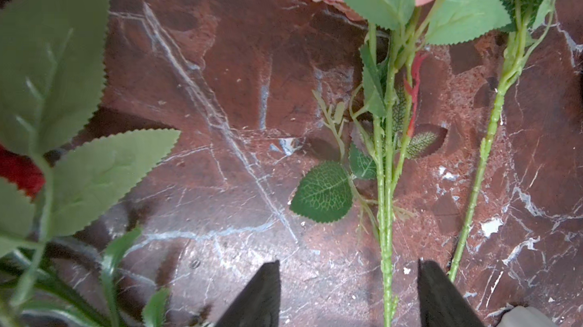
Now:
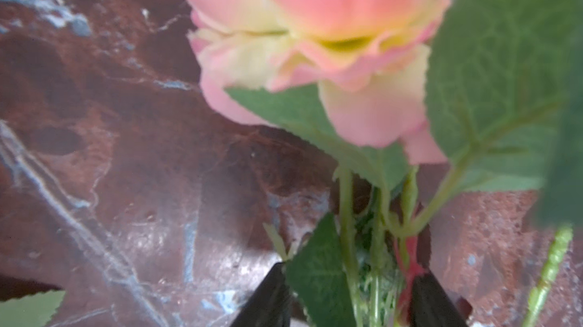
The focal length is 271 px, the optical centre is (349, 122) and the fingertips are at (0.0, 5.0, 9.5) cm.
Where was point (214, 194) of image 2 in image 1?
[280, 66]
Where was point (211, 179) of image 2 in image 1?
[278, 56]
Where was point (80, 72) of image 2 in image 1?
out of view
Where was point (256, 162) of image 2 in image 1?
[307, 45]
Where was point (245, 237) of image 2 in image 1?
[299, 99]
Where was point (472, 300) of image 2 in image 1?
[444, 156]
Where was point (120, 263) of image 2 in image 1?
[218, 113]
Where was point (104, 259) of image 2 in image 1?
[207, 109]
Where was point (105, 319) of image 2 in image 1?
[206, 154]
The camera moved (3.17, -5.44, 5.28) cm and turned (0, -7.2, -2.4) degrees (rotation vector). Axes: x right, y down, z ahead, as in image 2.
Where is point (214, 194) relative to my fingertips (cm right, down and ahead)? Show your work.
In image 1: (280, 66)
Lens distortion: small, but non-square pixels can throw off triangulation
Depth: about 9.8 cm
Right of the camera: about -4.9 cm
Down from the camera: about 2.4 cm
Offset = (right, down, depth) - fingertips = (-4.9, 2.4, 9.8) - (0.0, 5.0, 9.5) = (-4.9, -2.6, 0.3) cm
Is that point where the fingertips would close? no
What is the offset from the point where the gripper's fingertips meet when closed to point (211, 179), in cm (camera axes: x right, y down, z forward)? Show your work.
In image 1: (278, 56)
Lens distortion: small, but non-square pixels can throw off triangulation
Depth: about 9.7 cm
Right of the camera: about -4.9 cm
Down from the camera: about 1.9 cm
Offset = (right, down, depth) - fingertips = (-4.9, 1.9, 9.7) - (0.0, 5.0, 9.5) = (-4.9, -3.1, 0.2) cm
Is that point where the fingertips would close? no
